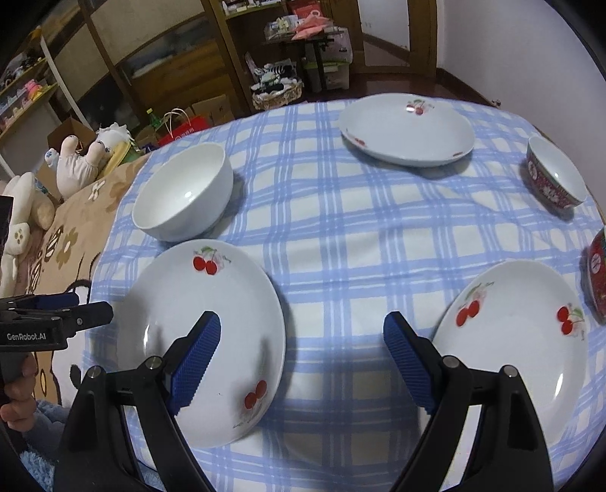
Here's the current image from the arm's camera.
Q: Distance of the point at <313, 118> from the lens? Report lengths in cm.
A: About 32.0 centimeters.
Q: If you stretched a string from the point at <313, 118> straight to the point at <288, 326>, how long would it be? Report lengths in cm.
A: approx 30.2 centimeters
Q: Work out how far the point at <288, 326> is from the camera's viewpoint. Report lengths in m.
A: Depth: 0.180 meters.
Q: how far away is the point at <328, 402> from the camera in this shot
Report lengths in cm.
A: About 14.4 centimeters.
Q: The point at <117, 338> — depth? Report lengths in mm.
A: Maybe 173 millimeters.
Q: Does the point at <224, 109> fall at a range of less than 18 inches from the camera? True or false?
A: False.
